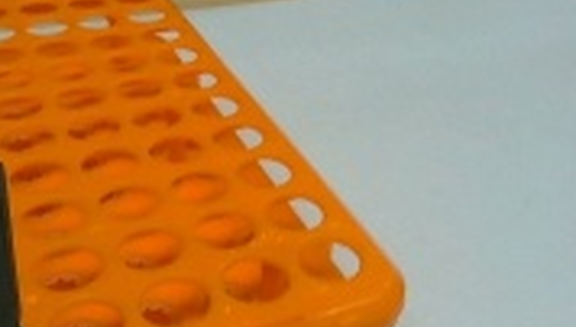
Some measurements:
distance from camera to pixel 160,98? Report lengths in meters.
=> Depth: 0.266 meters.
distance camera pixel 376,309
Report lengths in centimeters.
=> Approximately 18.8 centimeters.
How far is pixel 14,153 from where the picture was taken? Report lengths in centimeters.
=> The camera is 23.1 centimeters from pixel 14,153.
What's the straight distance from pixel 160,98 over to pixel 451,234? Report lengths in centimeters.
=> It comes to 12.8 centimeters.
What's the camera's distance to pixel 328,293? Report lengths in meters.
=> I'd estimate 0.187 meters.
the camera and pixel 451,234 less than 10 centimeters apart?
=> No.
